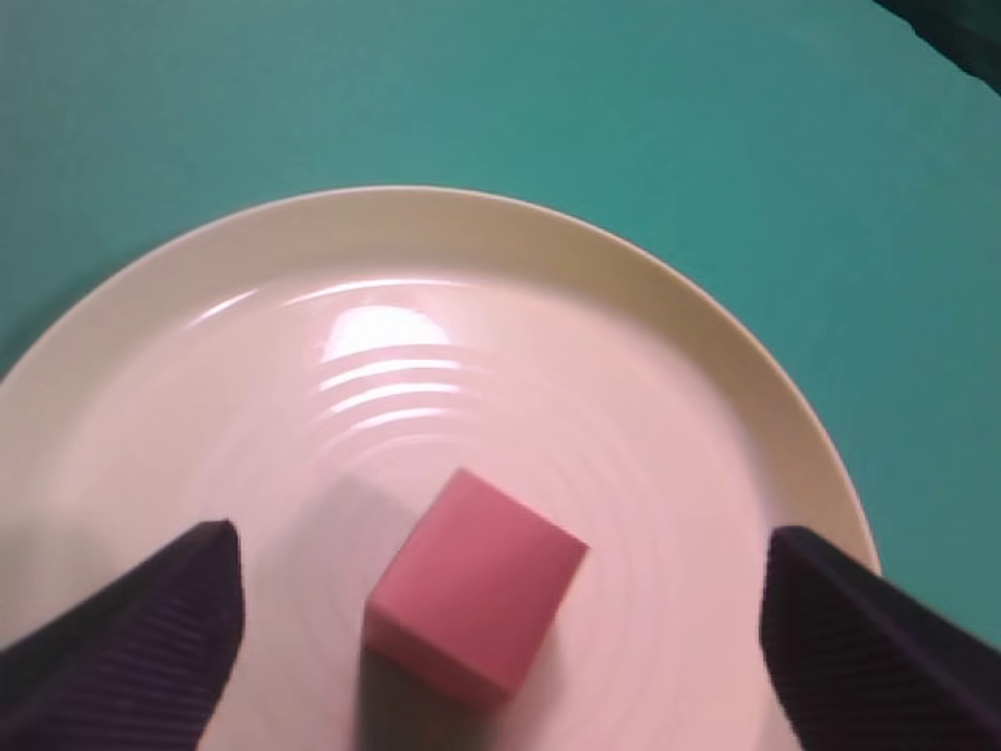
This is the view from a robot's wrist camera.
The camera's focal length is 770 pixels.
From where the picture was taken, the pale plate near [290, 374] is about 0.182 meters away.
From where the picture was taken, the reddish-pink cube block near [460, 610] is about 0.131 meters away.
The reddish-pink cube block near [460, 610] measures 0.028 meters across.
